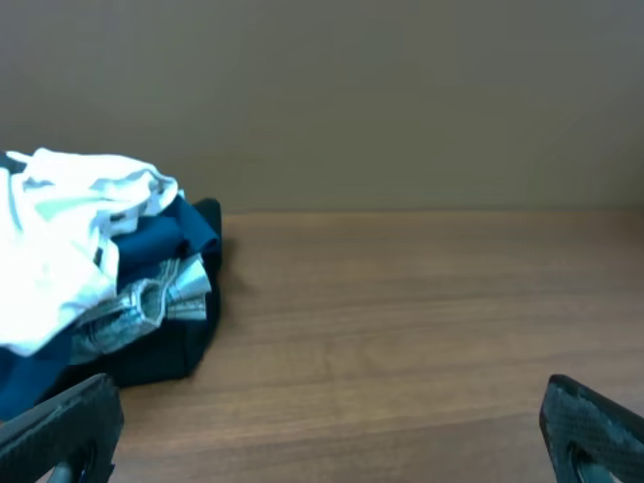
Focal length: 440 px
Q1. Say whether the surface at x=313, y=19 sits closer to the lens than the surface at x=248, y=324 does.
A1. nope

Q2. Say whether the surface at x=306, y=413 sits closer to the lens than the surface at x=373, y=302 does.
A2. yep

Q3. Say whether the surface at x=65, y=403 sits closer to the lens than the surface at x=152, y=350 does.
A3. yep

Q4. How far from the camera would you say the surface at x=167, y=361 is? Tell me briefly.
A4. About 13.3 inches from the camera.

